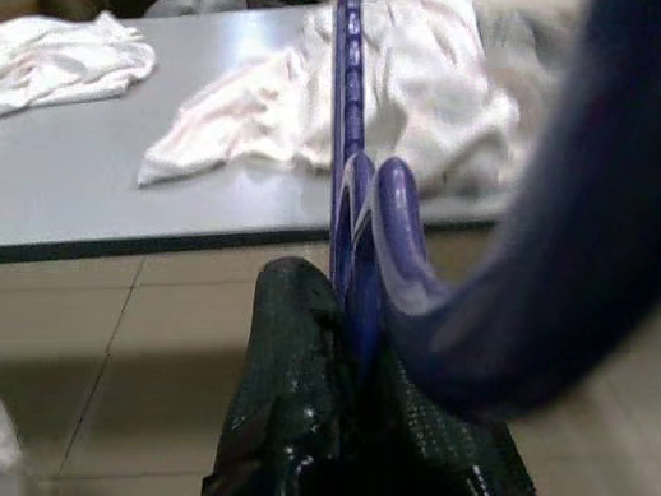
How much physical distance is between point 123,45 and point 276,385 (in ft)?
2.53

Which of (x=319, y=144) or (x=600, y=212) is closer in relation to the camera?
(x=600, y=212)

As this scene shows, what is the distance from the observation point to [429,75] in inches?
13.97

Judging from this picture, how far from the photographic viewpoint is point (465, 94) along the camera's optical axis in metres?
0.35

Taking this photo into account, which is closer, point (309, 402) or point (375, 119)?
point (309, 402)

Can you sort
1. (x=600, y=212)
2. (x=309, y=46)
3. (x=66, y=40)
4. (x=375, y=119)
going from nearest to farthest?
(x=600, y=212), (x=375, y=119), (x=309, y=46), (x=66, y=40)

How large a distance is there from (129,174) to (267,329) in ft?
1.32

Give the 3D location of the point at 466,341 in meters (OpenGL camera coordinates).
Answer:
(0.016, -0.011, -0.063)

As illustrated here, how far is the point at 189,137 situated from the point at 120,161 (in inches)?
2.57

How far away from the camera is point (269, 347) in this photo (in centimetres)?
6.8

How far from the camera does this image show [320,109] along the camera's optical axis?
46.2 centimetres

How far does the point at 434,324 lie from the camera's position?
2.61 inches

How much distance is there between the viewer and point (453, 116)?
346 millimetres

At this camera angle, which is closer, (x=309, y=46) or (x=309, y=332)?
(x=309, y=332)

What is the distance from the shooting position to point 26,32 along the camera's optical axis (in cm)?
71.2

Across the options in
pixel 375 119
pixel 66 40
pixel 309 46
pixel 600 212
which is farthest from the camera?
pixel 66 40

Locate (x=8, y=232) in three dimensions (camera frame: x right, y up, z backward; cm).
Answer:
(-23.6, 1.1, -37.1)

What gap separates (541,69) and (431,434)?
0.43 metres

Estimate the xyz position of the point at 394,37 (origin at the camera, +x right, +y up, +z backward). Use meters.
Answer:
(0.053, 0.175, -0.437)

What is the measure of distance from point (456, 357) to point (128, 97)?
613 millimetres

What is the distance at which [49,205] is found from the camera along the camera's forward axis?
0.40m

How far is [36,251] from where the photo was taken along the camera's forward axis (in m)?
0.36
